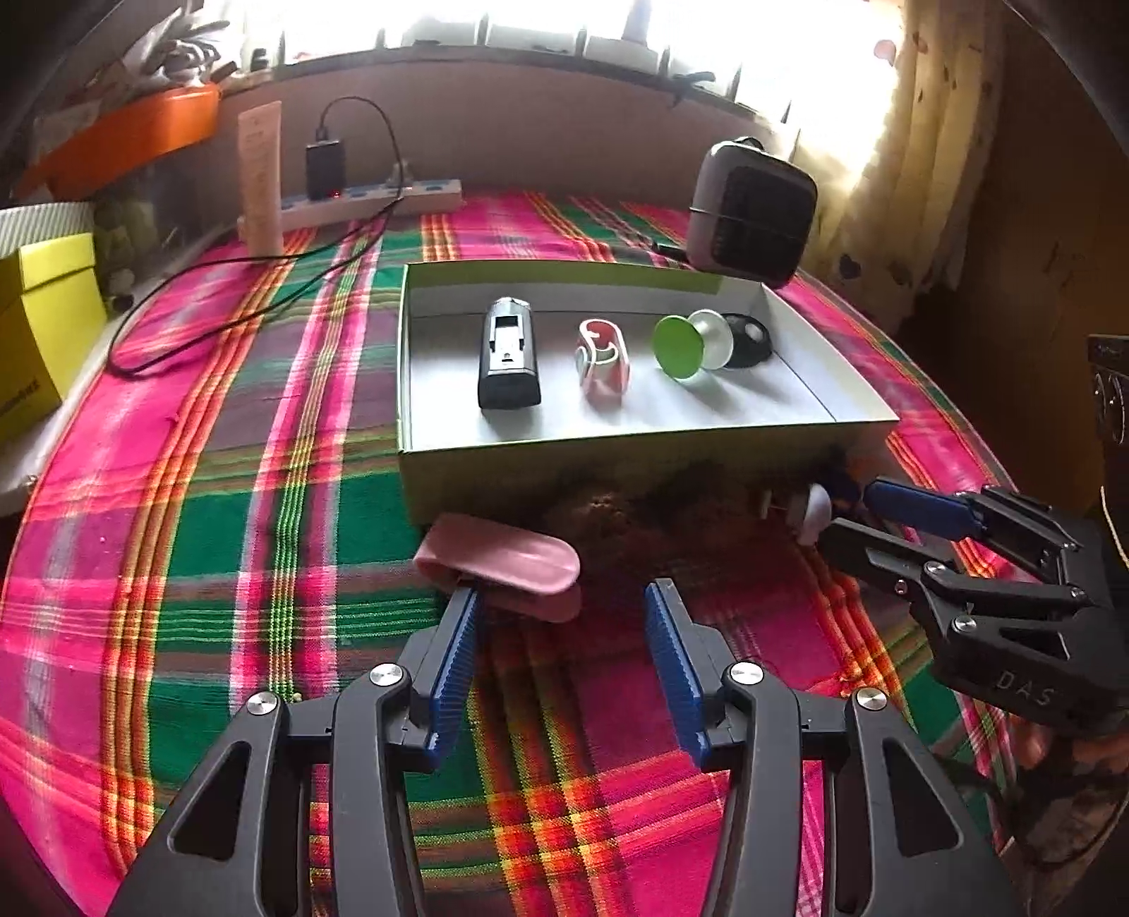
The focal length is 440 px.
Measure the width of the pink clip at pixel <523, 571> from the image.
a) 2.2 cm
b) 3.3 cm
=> a) 2.2 cm
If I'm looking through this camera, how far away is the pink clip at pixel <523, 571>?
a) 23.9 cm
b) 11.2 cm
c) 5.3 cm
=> b) 11.2 cm
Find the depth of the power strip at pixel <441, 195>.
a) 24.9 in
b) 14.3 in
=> b) 14.3 in
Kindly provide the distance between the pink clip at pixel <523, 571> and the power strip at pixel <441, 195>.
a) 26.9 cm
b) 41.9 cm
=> b) 41.9 cm
